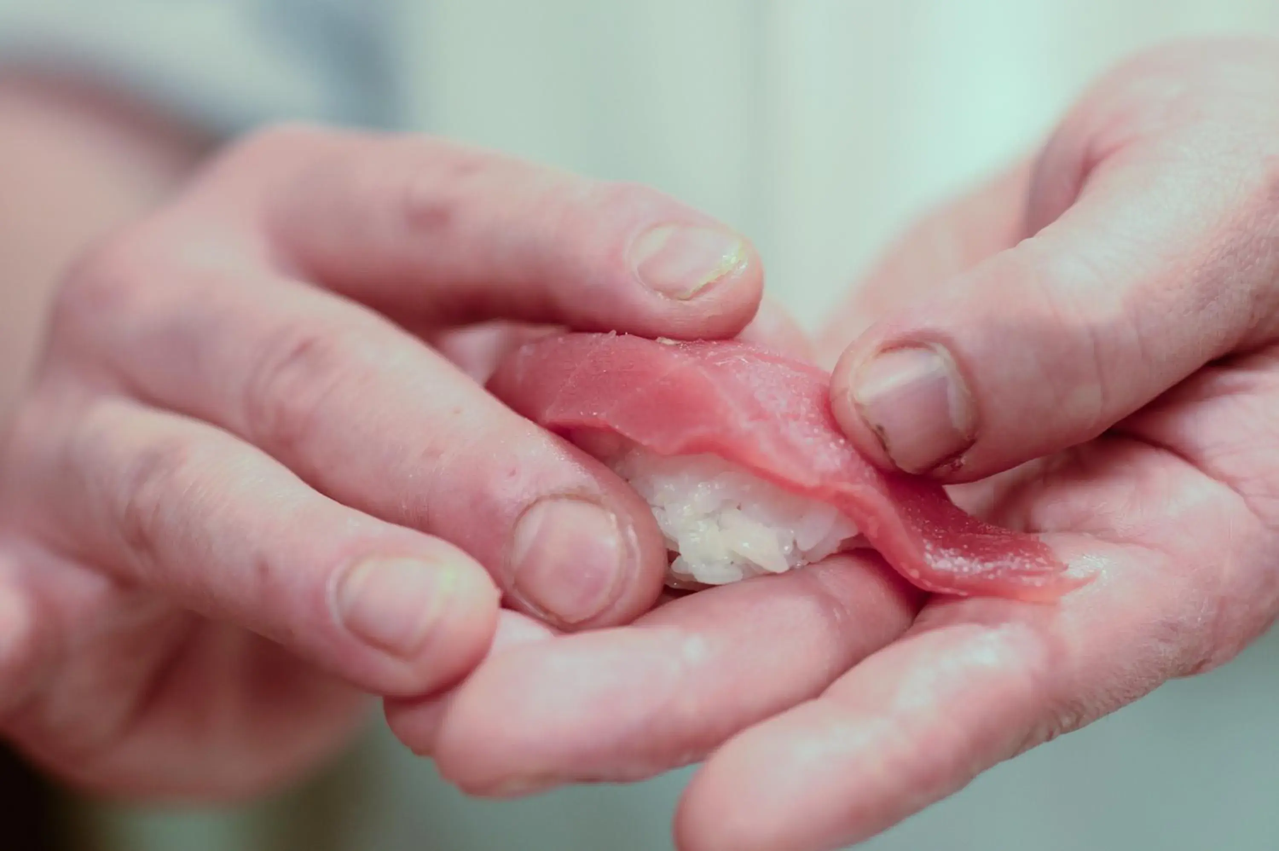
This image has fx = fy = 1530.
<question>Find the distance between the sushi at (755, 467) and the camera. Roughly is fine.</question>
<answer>about 181 millimeters</answer>
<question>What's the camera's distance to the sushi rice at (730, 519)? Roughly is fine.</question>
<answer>about 188 millimeters</answer>
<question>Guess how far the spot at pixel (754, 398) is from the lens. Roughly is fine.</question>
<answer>about 182 millimeters</answer>
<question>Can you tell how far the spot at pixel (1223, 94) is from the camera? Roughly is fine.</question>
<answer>about 206 millimeters</answer>
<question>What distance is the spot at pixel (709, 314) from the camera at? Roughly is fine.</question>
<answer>about 195 millimeters</answer>
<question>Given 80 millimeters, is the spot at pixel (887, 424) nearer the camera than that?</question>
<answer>no</answer>
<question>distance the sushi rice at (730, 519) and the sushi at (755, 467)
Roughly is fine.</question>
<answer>about 10 millimeters</answer>
